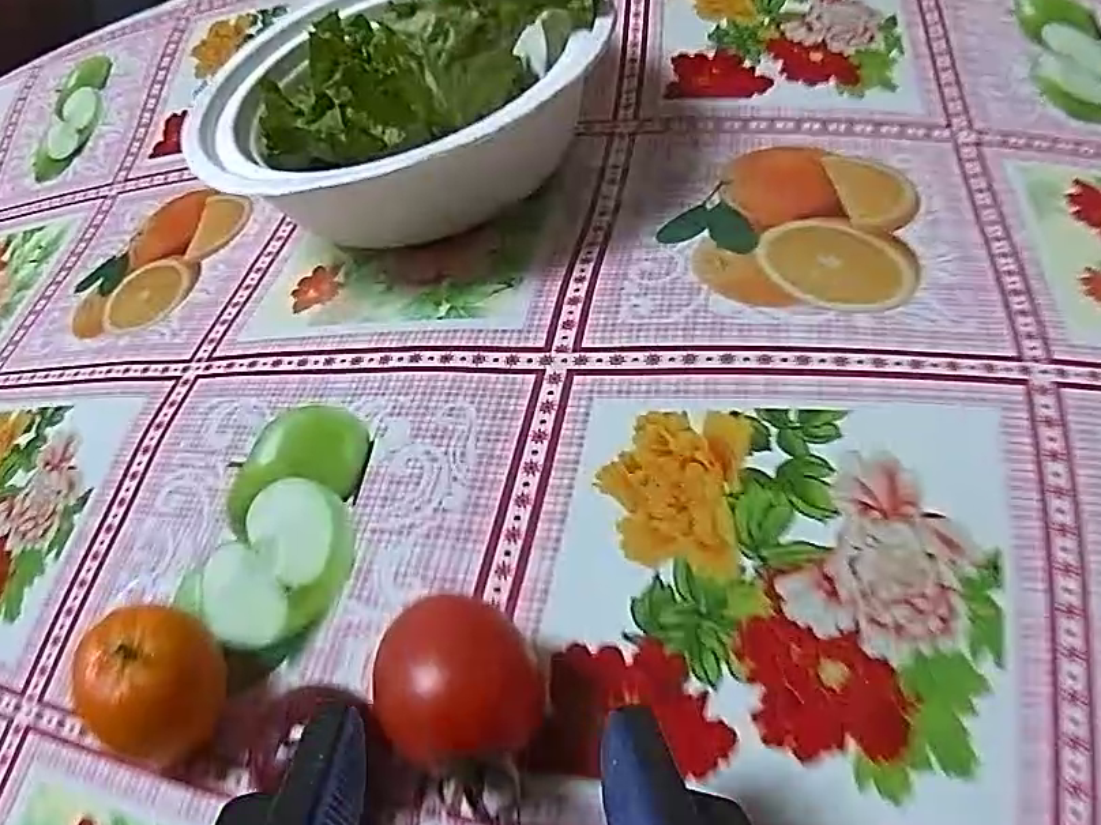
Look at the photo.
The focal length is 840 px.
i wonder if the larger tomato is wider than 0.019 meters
yes

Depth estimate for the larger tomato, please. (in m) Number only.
0.142

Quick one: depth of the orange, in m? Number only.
0.161

